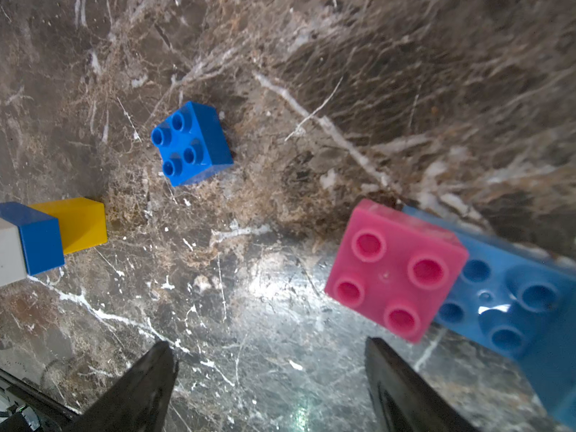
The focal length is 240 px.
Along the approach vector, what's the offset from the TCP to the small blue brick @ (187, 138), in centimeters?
6.4 cm

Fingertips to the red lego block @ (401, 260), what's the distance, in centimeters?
5.9 cm

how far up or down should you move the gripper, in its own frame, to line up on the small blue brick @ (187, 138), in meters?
Up 0.065 m

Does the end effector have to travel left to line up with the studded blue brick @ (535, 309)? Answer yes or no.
No

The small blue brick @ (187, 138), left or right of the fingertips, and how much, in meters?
Left 0.043 m

